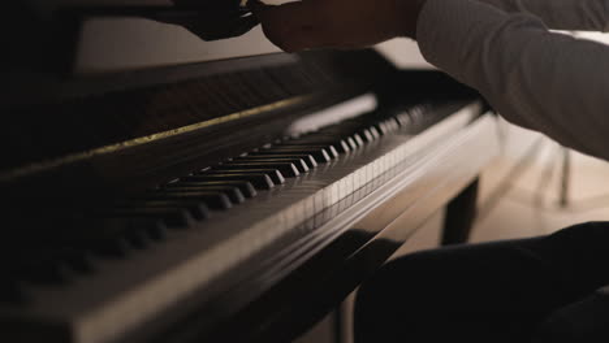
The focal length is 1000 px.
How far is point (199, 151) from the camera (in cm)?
105.1
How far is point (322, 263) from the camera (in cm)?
94.4
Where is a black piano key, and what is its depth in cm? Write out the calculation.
Position in the image: (172, 204)
Edge pixels: (119, 204), (208, 209)
Size in the image = sqrt((208 - 119)^2 + (209 - 204)^2) = 89 px
Real size ≈ 8.0 cm
Distance from the camera = focal length * real size / size in the image = 1000 * 8.0 / 89 = 89.9 cm
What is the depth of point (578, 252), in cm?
108.4
